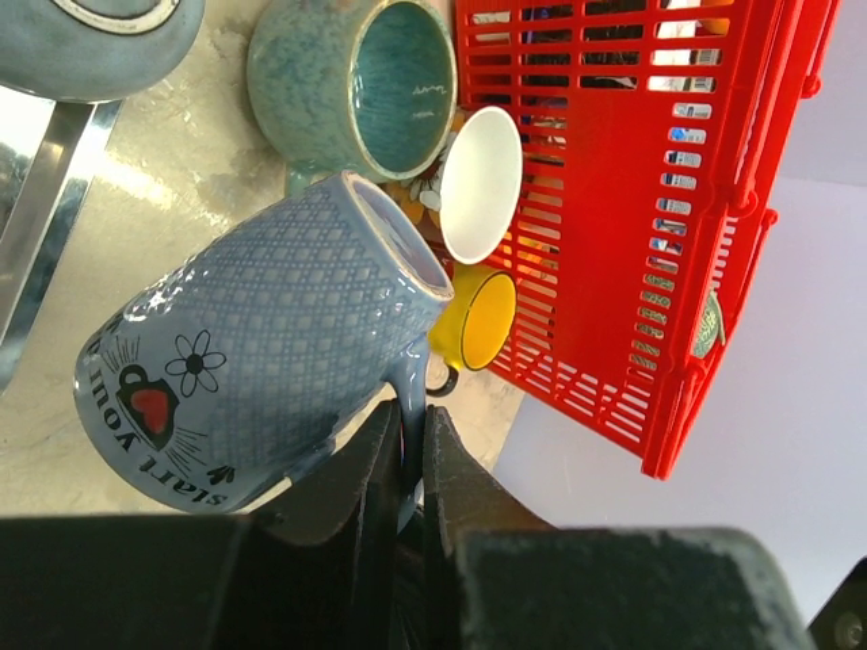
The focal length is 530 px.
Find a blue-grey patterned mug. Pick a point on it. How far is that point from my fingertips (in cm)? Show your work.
Where the fingertips would meet: pixel (413, 416), depth ~ 14.8 cm
Blue-grey patterned mug: pixel (218, 386), depth ~ 12.2 cm
Ahead = object depth - fingertip depth = 12.2 - 14.8 = -2.6 cm
Right of the fingertips ~ -4.4 cm
Down from the fingertips ~ -1.1 cm
Distance = sqrt(ahead**2 + right**2 + down**2) = sqrt((-2.6)**2 + (-4.4)**2 + (-1.1)**2) = 5.2 cm
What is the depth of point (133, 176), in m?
0.262
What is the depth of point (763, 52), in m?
0.281
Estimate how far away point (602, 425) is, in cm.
53.1
